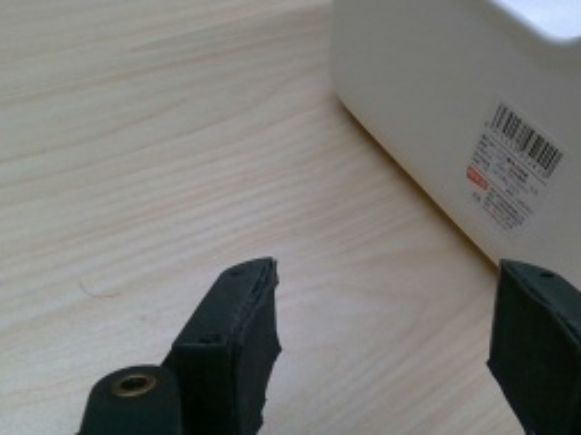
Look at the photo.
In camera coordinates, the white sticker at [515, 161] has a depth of 147 mm.
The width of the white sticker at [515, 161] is 27 mm.
